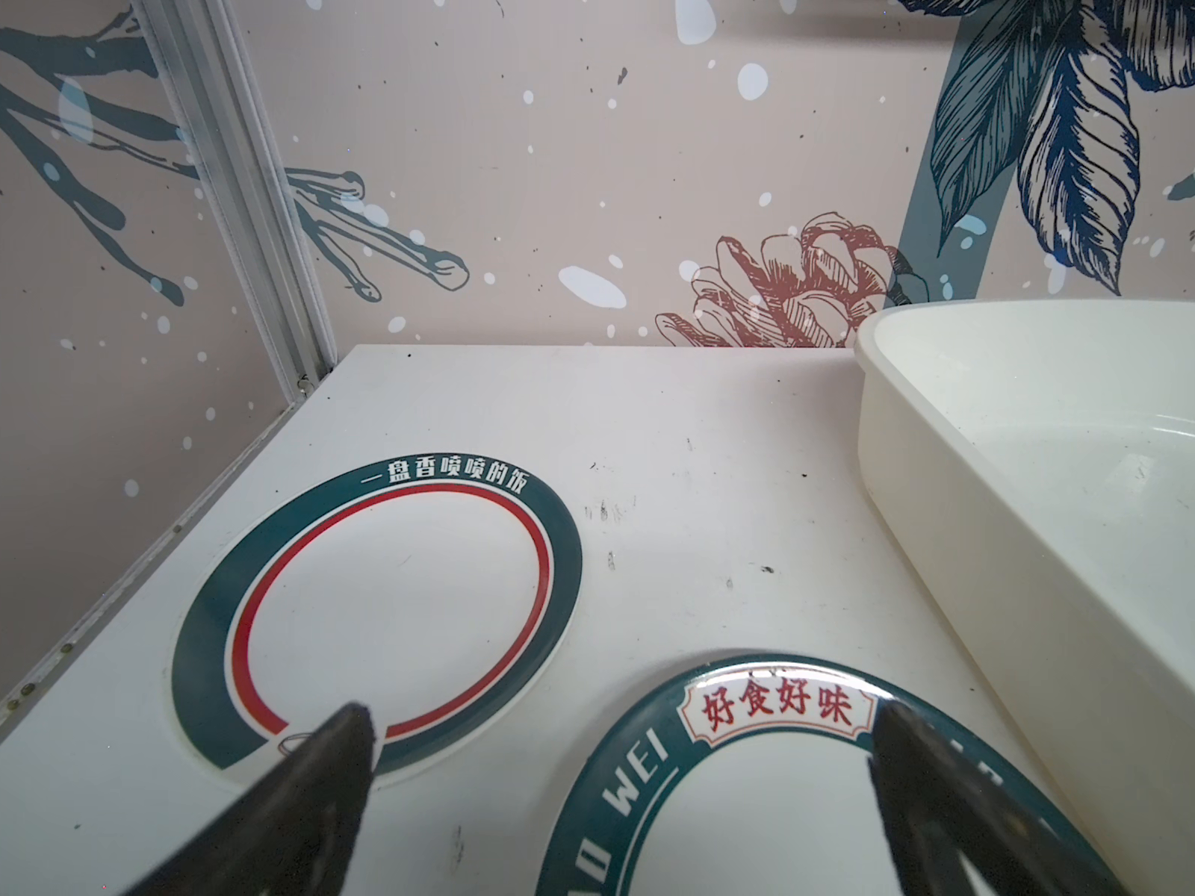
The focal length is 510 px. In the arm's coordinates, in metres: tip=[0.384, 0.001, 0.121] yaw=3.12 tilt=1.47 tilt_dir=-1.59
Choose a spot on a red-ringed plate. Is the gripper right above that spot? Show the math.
Red-ringed plate: pixel (386, 613)
Going straight down, the gripper lands: below the image
Error right in the image: about -0.109 m
Error up in the image: about 0.112 m
Image right, in the arm's axes = (cos(yaw), sin(yaw)) = (cos(3.12), sin(3.12)) = (-1.000, 0.022)
Image up, in the arm's axes = (-sin(yaw), cos(yaw)) = (-0.022, -1.000)
Move = error right * image right + error up * image up = -0.109 * (-1.000, 0.022) + 0.112 * (-0.022, -1.000) = (0.107, -0.114) m
Goal = tip + move = (0.384, 0.001) + (0.107, -0.114) = (0.491, -0.113) m
Length of the move = sqrt(0.107^2 + (-0.114)^2) = 0.156 m
Lined up (within 0.02 m)? 0.156 >= 0.02, so no
